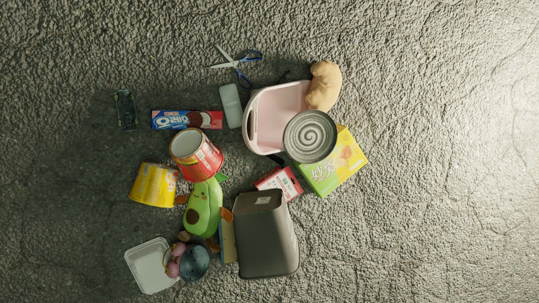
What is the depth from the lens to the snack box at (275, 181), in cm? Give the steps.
Edges: (257, 189), (289, 167)
Real span across the view ≈ 13.1 cm
Span in the image = √((289 - 257)² + (189 - 167)²) = 39 px
Focal length ≈ 390 px
Depth = focal length · real span / span in the image = 390 · 13.1 / 39 = 131.0 cm
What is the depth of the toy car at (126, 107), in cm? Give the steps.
Edges: (123, 89), (129, 131)
Real span across the view ≈ 12.2 cm
Span in the image = √((129 - 123)² + (131 - 89)²) = 42 px
Depth = focal length · real span / span in the image = 390 · 12.2 / 42 = 113.3 cm
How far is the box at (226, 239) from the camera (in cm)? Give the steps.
Edges: (224, 207), (229, 263)
Real span across the view ≈ 18.1 cm
Span in the image = √((229 - 224)² + (263 - 207)²) = 56 px
Depth = focal length · real span / span in the image = 390 · 18.1 / 56 = 126.1 cm
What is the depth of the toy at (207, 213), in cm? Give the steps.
Edges: (217, 173), (216, 252)
Real span across the view ≈ 24.1 cm
Span in the image = √((217 - 216)² + (252 - 173)²) = 79 px
Depth = focal length · real span / span in the image = 390 · 24.1 / 79 = 119.0 cm
